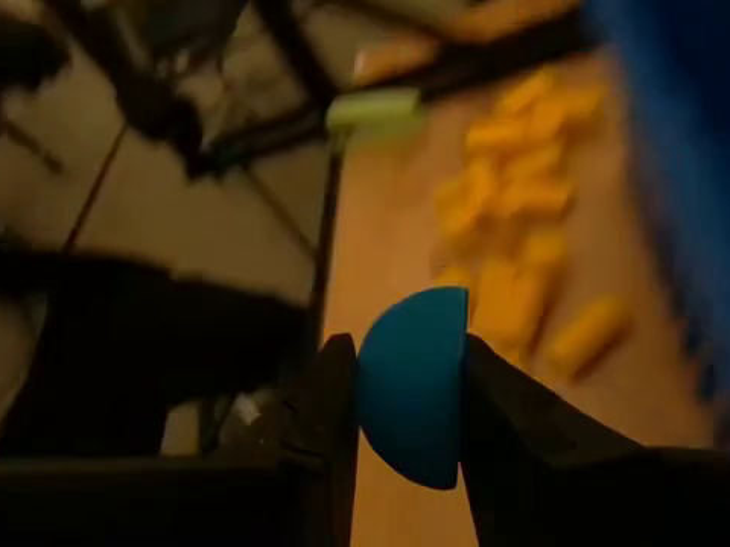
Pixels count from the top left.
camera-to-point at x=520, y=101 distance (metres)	0.525
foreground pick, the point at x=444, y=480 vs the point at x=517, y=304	point at x=444, y=480
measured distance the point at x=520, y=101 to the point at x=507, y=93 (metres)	0.022
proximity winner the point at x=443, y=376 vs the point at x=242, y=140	point at x=443, y=376
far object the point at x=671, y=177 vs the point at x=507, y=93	point at x=507, y=93
